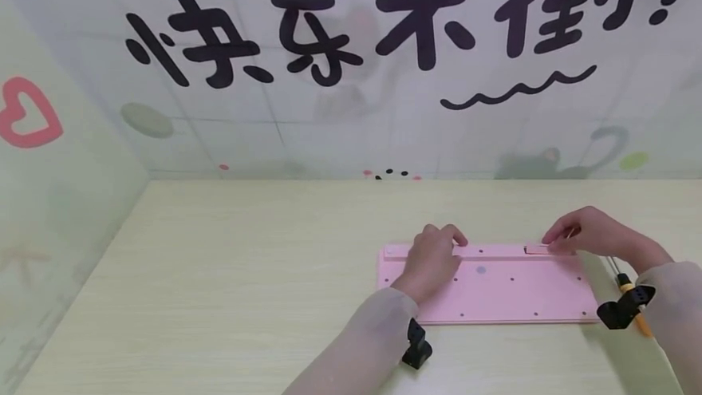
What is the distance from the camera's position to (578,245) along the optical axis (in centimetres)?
40.7

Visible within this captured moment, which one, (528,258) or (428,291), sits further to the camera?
(528,258)

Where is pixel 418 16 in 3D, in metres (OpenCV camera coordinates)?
(0.072, -0.212, 0.395)

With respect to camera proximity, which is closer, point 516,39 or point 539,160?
point 516,39

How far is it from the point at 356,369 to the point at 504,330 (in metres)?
0.22

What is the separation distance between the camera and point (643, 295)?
319 mm

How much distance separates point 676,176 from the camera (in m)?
0.56

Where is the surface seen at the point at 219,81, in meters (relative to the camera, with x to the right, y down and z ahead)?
(-0.155, -0.155, 0.494)

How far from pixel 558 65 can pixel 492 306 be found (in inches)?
13.53

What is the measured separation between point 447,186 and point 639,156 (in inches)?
12.44

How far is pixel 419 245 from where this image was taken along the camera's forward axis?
451mm

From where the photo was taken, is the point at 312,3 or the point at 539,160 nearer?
the point at 312,3

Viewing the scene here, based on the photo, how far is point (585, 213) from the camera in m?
0.42

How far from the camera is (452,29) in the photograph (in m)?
0.40

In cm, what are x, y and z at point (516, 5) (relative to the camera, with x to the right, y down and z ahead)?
(17.1, -22.1, 37.1)

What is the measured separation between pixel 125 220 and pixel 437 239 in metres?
0.47

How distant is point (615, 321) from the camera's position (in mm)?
348

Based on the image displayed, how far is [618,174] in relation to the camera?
1.837 ft

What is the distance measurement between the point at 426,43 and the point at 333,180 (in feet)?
0.96

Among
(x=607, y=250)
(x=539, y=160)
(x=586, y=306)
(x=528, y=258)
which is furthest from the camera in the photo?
(x=539, y=160)

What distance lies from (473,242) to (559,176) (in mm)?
228

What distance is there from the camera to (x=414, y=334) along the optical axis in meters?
0.35

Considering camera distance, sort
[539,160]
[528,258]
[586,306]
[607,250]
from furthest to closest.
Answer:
1. [539,160]
2. [528,258]
3. [586,306]
4. [607,250]
